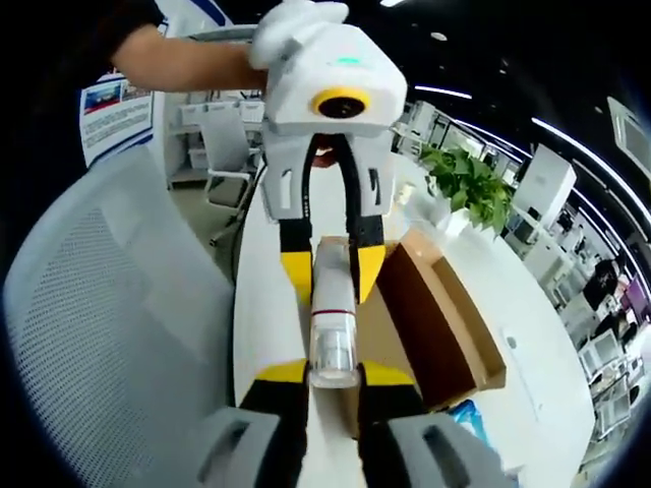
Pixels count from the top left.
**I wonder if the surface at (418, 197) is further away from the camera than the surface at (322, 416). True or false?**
true

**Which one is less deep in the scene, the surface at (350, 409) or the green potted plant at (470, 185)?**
the surface at (350, 409)

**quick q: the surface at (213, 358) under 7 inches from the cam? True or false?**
false

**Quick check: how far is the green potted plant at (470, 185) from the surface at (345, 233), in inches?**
about 16.6 inches

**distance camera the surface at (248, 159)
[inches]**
about 50.3 inches

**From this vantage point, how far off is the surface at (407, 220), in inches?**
about 26.5 inches

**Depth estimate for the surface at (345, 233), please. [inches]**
about 20.5 inches

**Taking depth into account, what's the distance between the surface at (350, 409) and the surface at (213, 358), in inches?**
about 7.5 inches

